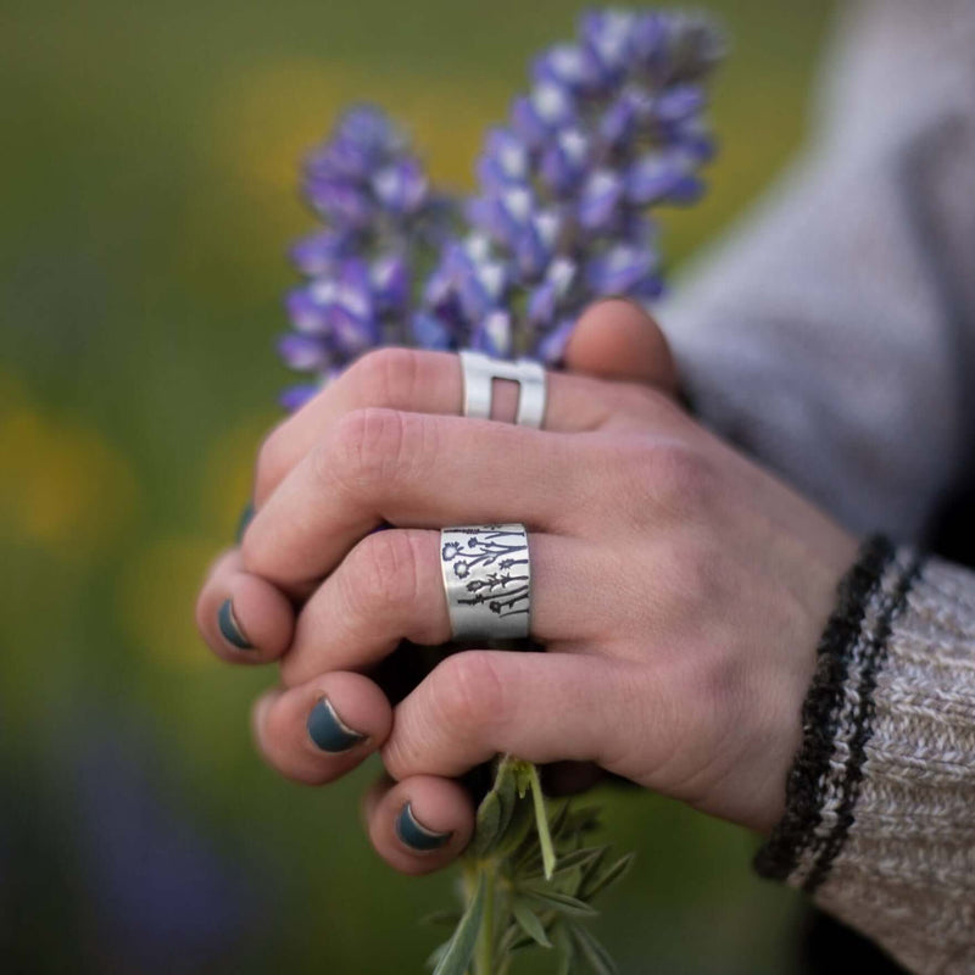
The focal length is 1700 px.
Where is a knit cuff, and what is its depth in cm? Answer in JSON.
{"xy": [837, 719], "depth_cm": 30.3}
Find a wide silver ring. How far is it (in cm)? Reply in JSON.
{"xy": [486, 581], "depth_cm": 29.2}
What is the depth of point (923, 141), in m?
0.454
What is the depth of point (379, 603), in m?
0.295
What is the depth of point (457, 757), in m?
0.293
